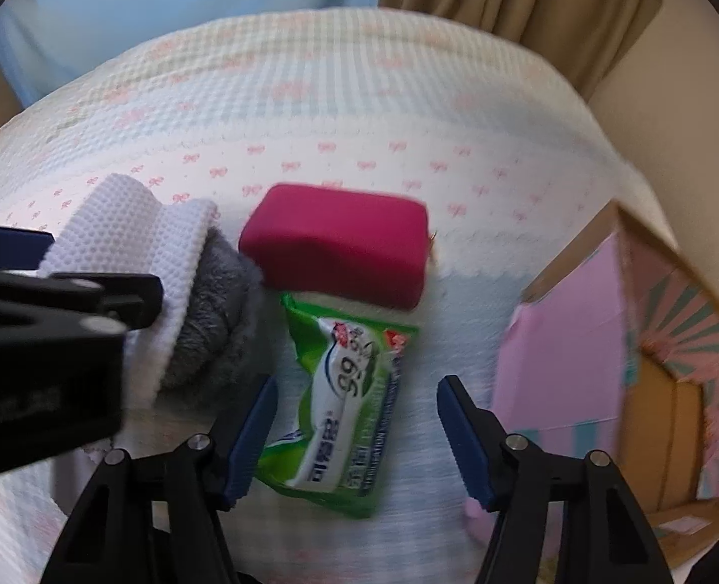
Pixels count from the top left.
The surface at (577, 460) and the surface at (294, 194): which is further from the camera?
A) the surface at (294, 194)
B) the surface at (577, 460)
A)
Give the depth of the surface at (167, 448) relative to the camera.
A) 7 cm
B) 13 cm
B)
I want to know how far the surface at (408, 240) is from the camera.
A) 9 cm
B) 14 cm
B)
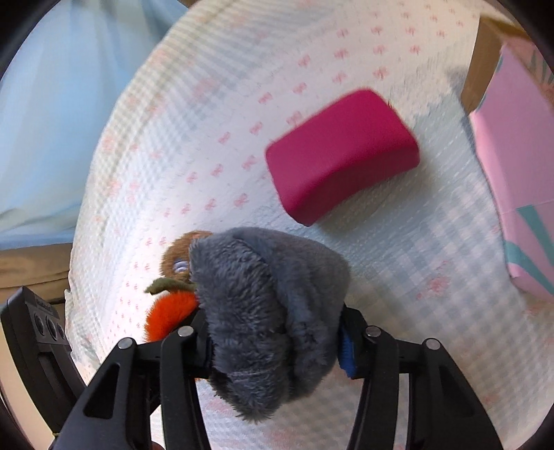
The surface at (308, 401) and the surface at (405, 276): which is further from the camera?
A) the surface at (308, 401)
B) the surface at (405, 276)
A)
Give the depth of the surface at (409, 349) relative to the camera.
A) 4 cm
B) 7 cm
B)
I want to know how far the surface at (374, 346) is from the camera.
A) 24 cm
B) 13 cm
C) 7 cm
C)
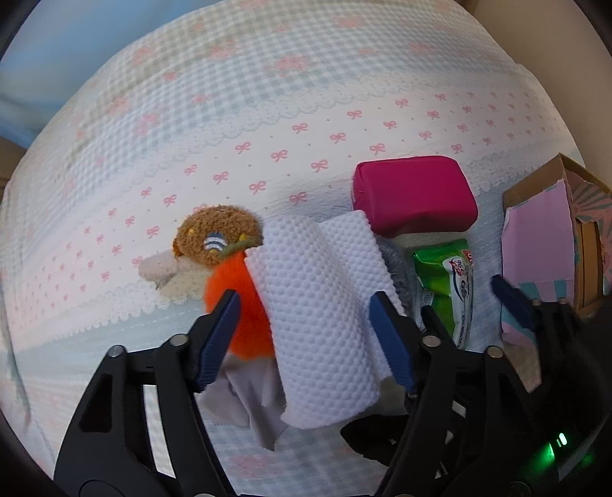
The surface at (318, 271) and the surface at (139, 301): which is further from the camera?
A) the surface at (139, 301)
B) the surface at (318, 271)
A)
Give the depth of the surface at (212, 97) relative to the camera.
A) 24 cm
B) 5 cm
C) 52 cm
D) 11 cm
A)
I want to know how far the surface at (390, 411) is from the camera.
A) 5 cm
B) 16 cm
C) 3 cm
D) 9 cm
B)
